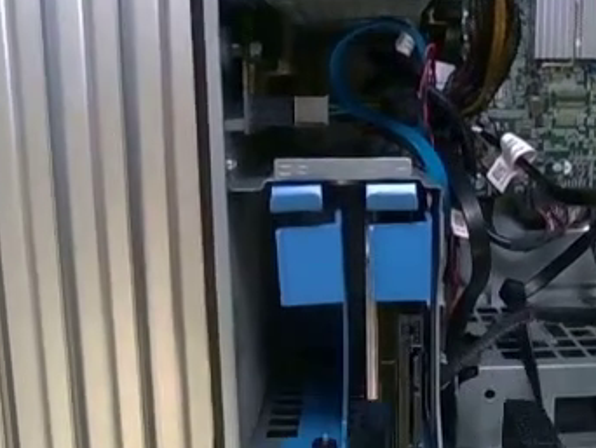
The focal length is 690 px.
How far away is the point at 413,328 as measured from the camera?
23.3 centimetres

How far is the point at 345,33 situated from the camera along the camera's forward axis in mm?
277

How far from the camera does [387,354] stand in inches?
9.29

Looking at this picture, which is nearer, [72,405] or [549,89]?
[549,89]

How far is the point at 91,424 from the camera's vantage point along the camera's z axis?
16.18 inches

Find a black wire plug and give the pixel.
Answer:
(532, 436)

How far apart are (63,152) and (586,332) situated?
0.286 m

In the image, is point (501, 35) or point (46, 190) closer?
point (501, 35)

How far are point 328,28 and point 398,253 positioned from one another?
10.8 cm

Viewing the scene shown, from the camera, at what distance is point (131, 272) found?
0.393m

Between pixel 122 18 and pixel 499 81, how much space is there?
0.664 feet

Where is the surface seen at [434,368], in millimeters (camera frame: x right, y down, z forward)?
(48, 51, 239)

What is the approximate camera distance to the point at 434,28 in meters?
0.332

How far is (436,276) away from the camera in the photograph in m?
0.230

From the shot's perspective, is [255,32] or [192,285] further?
[192,285]

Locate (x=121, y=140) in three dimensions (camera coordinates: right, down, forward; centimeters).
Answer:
(-9.3, -4.5, 38.2)

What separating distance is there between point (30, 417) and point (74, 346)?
4.9 centimetres

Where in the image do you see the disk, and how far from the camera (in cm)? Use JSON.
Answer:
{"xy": [405, 321], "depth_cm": 23.3}

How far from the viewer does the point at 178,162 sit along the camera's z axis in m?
0.382
